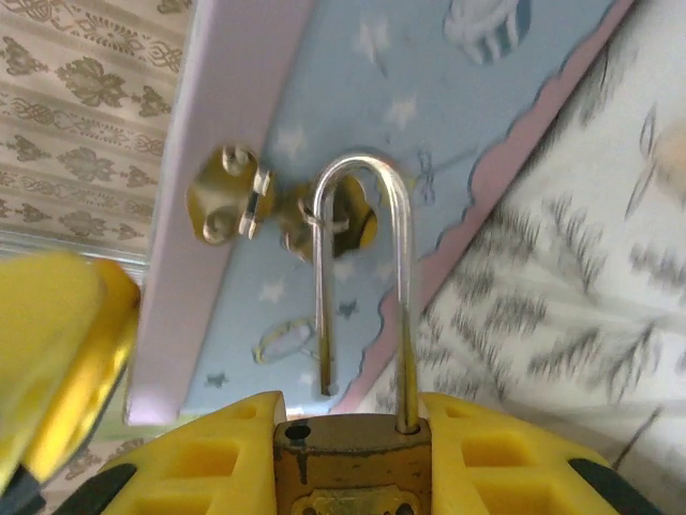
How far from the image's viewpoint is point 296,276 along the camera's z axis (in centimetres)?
10.5

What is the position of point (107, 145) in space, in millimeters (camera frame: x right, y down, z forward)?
(-321, -150, 558)

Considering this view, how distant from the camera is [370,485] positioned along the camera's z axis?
72 mm

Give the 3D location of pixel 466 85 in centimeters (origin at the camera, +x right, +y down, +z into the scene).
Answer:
(2.5, -3.6, 8.7)

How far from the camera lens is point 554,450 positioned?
0.067 meters

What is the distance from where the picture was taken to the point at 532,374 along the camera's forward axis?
0.090 metres

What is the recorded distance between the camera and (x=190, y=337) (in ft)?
0.355

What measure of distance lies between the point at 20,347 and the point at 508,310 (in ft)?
0.344

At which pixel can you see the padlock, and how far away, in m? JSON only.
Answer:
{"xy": [356, 467], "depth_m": 0.071}

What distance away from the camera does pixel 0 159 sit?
0.559 metres

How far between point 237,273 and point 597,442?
0.268ft

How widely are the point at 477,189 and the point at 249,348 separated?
2.88 inches

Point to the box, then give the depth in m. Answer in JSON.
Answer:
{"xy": [450, 119], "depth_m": 0.090}

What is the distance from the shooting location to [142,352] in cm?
10.7

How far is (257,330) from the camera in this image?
0.112 metres

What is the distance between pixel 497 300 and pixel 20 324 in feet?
0.347

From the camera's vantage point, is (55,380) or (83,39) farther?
(83,39)

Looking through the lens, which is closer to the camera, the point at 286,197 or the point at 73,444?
the point at 286,197

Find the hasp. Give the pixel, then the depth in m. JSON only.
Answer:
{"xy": [341, 220], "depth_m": 0.094}

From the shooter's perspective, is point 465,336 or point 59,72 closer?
point 465,336
